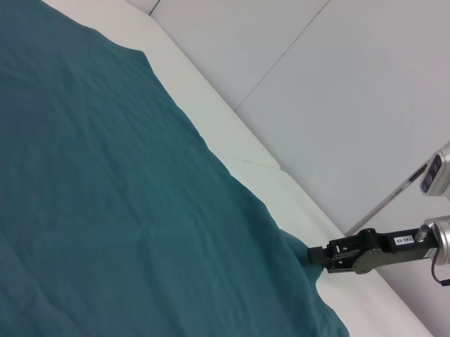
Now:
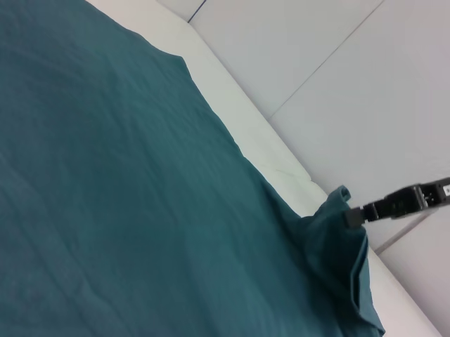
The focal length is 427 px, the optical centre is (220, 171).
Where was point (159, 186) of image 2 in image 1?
[120, 186]
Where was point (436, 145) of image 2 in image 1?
[399, 128]
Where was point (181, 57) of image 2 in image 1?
[141, 52]
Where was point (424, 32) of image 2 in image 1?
[382, 16]
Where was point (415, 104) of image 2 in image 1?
[377, 88]
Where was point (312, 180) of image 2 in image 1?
[281, 169]
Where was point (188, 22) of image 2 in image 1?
[149, 14]
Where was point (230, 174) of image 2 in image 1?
[196, 169]
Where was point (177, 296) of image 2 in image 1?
[141, 298]
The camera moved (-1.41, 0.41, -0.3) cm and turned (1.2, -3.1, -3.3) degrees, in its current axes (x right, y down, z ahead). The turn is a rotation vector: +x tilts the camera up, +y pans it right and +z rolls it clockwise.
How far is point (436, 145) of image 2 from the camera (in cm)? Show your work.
In image 1: (399, 128)
Lens distortion: small
Corrected for the turn = (399, 128) rotated by (-1.2, 3.1, 3.3) degrees = (428, 147)
Parallax in x = 428 − 436 = -8 px, too small to triangulate
Depth ≈ 76.3 cm
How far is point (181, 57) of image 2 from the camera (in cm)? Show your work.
In image 1: (141, 52)
Lens distortion: small
Corrected for the turn = (141, 52) rotated by (-1.2, 3.1, 3.3) degrees = (172, 59)
Parallax in x = 172 − 181 = -9 px, too small to triangulate
Depth ≈ 74.7 cm
